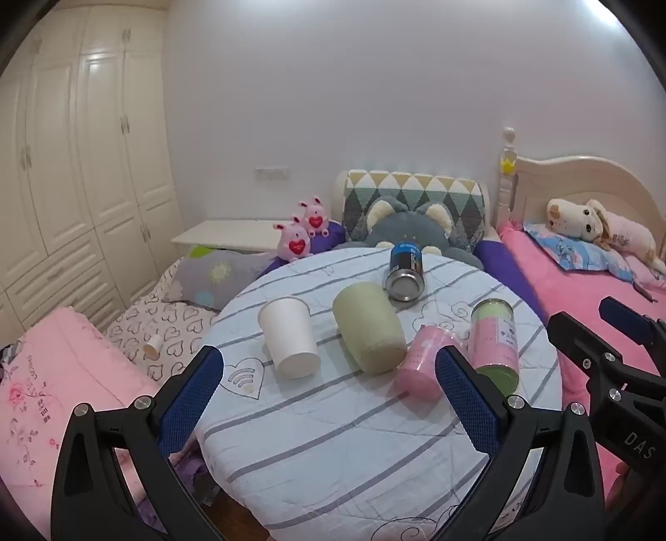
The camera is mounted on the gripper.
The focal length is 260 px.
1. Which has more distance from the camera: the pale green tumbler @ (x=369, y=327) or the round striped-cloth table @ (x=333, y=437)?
The pale green tumbler.
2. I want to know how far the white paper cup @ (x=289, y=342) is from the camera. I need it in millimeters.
About 286 mm.
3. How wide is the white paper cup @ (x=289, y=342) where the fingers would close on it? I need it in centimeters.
About 6.0 cm.
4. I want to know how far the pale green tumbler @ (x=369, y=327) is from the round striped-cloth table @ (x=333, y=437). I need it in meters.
About 0.134 m.
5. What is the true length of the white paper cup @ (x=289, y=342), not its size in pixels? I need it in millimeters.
About 105 mm.
